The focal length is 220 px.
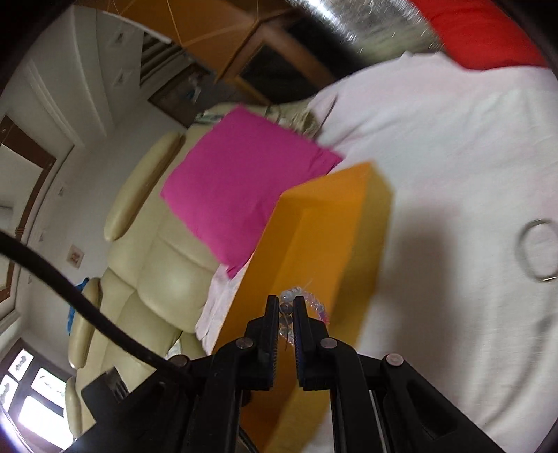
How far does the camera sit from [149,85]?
115.02 inches

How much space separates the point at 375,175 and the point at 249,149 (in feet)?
1.105

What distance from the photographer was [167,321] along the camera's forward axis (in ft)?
2.043

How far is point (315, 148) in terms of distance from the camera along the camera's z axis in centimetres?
45.0

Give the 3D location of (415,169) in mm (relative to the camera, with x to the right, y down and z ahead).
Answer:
(192, -109, 252)

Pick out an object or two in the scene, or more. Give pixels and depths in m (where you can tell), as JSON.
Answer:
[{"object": "orange box", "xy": [324, 227], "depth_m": 0.344}, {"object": "clear beaded bracelet", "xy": [316, 303]}]

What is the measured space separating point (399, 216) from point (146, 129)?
185.35 inches

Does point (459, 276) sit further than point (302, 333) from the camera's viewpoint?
Yes

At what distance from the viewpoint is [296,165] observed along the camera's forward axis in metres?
0.441

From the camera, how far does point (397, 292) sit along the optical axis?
0.197 m

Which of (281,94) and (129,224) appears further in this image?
(281,94)

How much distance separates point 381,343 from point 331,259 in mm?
141

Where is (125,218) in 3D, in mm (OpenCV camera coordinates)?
(-586, -100, 640)

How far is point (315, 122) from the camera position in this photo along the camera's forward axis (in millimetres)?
483

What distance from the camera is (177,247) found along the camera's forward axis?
0.588m

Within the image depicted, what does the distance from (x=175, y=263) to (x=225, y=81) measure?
87.4cm

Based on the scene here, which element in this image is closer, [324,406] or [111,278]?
[324,406]

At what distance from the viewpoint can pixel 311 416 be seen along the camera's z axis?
0.160 m
